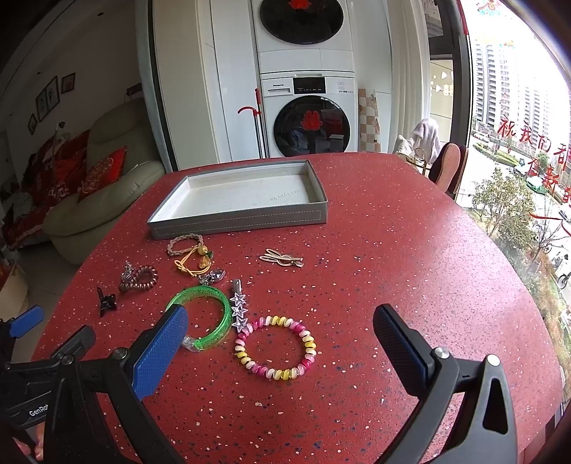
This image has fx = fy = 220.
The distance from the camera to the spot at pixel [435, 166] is 29.0 in.
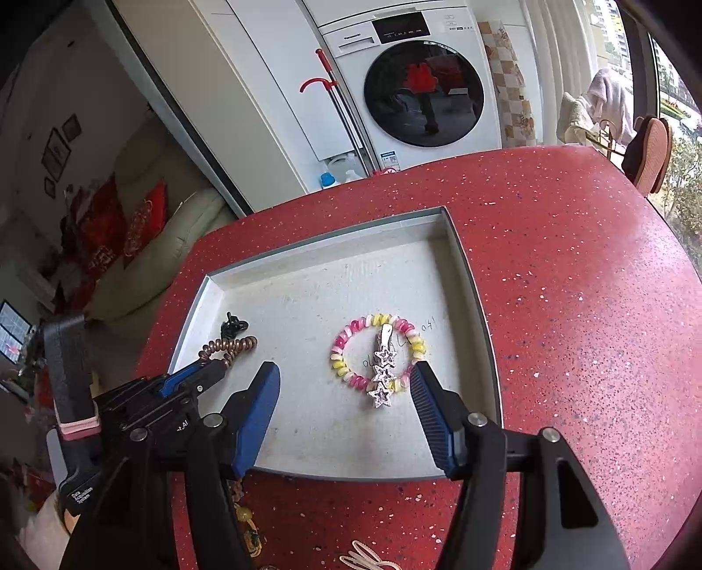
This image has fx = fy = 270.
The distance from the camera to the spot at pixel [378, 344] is 8.0 in.
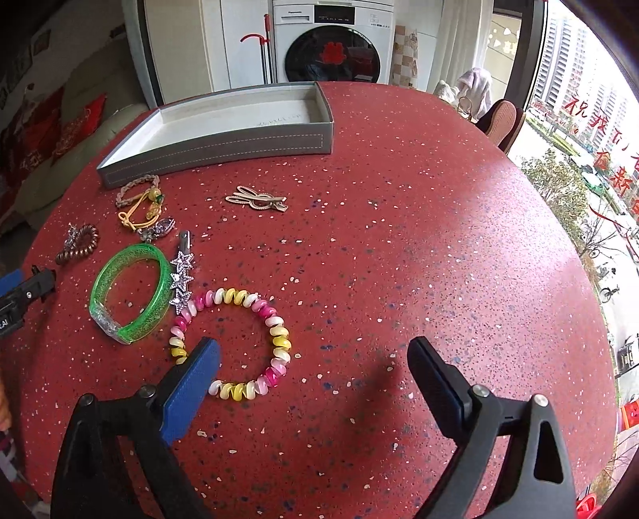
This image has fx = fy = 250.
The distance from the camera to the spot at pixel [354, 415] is 4.3 in.
